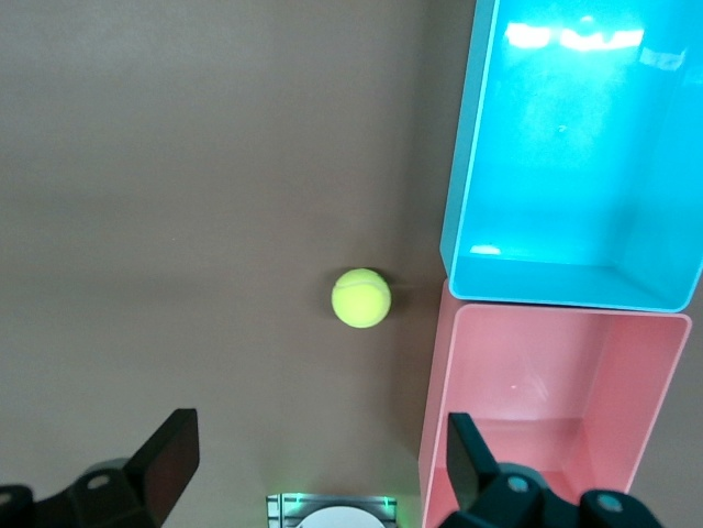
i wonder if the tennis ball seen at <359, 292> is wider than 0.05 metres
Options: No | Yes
Yes
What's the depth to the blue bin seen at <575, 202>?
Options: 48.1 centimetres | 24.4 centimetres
48.1 centimetres
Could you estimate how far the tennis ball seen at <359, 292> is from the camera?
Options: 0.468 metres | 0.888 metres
0.468 metres
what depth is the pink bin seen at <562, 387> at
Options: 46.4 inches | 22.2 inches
22.2 inches
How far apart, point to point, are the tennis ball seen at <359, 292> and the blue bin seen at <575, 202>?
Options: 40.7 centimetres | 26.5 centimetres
26.5 centimetres
